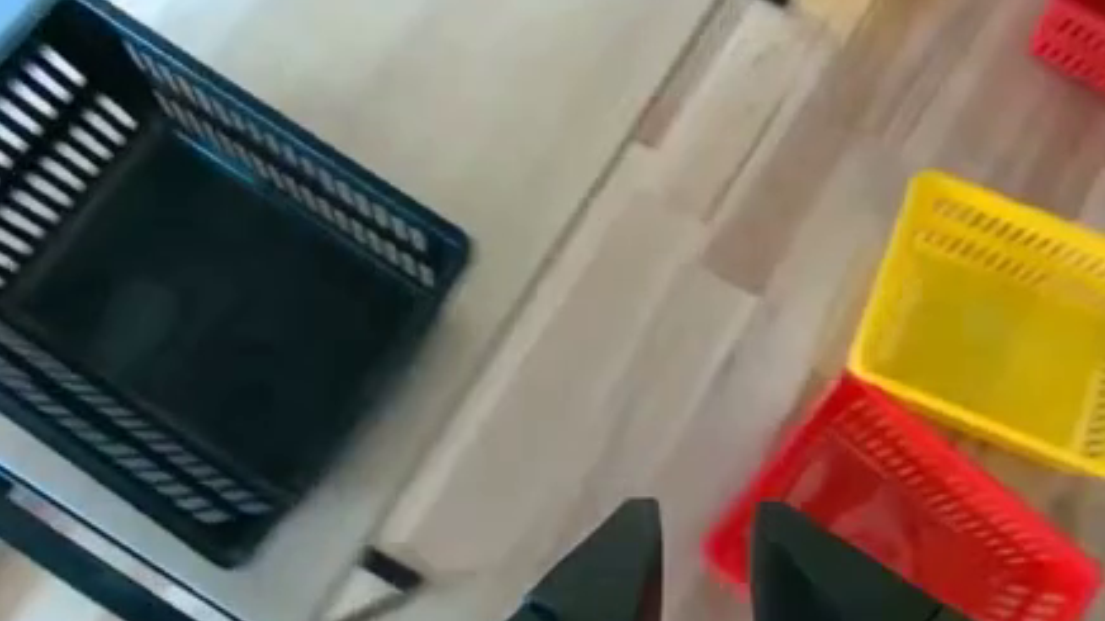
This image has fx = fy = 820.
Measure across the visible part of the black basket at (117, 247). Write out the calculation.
True size ≈ 11.3 cm
Edges: (27, 426), (254, 103)
Apparent size = √((254 - 27)² + (426 - 103)²) = 395 px
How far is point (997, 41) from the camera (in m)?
0.483
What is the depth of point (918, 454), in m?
0.394
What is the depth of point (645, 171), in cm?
45.8
